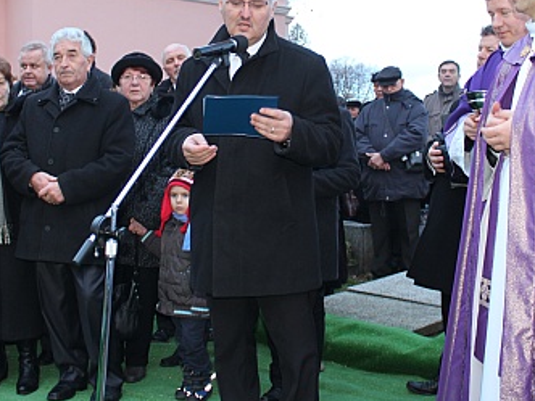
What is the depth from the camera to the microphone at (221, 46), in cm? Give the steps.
Opposite edges: (193, 51), (248, 44)
True size parallel to the image plane ≈ 22.7 cm
Apparent size = √((248 - 193)² + (51 - 44)²) = 55 px
Focal length ≈ 860 px
Distance from the camera = focal length × true size / apparent size = 860 × 22.7 / 55 = 354.9 cm
